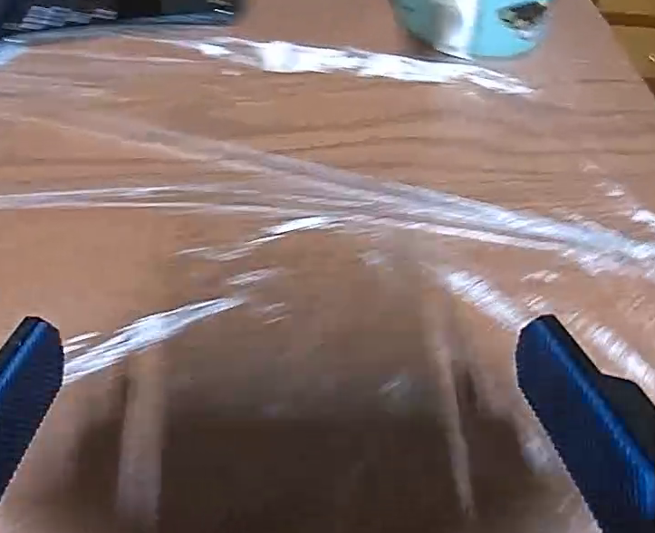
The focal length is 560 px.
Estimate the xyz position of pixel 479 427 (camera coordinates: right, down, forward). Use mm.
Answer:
(45, 48, 157)

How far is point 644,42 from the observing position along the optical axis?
1.15 m

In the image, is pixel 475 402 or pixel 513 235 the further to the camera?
pixel 513 235

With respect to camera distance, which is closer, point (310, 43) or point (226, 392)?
point (226, 392)

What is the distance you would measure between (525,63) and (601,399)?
19.8cm

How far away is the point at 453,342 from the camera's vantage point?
6.73 inches

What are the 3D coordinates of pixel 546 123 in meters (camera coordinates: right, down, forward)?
(0.094, -0.057, 0.218)

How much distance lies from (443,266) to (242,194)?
0.251 ft

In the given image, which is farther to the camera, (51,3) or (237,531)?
(51,3)

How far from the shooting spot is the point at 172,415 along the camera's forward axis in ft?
0.52

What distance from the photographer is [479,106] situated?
8.78 inches

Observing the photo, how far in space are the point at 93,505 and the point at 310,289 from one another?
0.318 feet

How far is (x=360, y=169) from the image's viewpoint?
0.677ft

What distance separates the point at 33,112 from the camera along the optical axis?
0.740ft

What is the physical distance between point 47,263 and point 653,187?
23.8 centimetres

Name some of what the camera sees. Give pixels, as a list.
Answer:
- slippery film-covered table [230, 178]

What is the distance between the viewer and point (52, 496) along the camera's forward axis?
0.474ft

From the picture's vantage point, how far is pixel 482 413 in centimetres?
15.9
